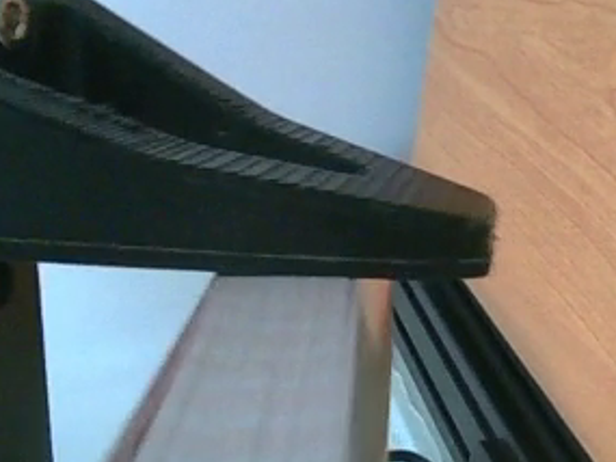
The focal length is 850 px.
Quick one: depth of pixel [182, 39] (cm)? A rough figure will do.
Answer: Looks like 50 centimeters.
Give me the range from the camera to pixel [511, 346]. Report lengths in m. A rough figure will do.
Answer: 0.36 meters.
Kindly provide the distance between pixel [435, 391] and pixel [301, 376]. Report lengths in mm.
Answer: It comes to 404 millimeters.
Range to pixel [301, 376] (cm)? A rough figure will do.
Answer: Looks like 6 centimeters.
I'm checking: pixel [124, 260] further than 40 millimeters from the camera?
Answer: yes
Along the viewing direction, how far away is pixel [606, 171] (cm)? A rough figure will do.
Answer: It's about 28 centimeters away.
